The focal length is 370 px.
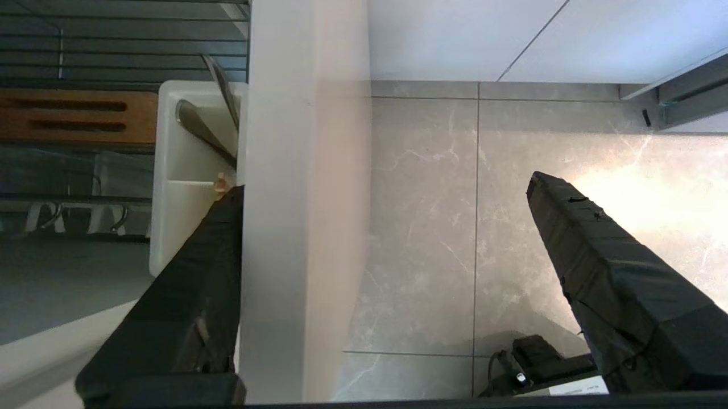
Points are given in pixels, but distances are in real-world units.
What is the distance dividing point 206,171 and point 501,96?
69.3 centimetres

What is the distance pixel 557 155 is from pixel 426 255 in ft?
1.21

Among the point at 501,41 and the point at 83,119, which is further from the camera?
the point at 501,41

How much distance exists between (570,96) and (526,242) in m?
0.34

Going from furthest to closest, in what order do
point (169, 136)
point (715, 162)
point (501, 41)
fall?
point (715, 162), point (501, 41), point (169, 136)

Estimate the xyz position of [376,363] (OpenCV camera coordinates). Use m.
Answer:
(0.029, 0.347, 0.838)

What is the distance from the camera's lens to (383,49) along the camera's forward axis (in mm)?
601

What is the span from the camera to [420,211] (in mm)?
838

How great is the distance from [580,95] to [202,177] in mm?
827

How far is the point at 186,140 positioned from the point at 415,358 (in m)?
0.70

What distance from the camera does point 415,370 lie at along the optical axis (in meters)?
0.84

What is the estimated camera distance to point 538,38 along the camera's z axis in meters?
0.56

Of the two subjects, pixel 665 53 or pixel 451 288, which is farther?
pixel 451 288

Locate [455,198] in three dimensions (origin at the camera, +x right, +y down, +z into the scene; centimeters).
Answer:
(20.8, -2.8, 83.6)

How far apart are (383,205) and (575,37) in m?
0.47

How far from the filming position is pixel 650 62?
0.64 m

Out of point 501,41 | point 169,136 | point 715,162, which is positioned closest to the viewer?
point 169,136

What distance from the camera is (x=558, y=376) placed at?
24.21 inches

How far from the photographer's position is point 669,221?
82.1 cm

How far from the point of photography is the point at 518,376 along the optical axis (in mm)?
632

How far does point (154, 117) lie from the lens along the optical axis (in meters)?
0.31

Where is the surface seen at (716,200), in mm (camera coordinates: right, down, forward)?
(787, -25, 816)

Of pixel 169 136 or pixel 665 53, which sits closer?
pixel 169 136
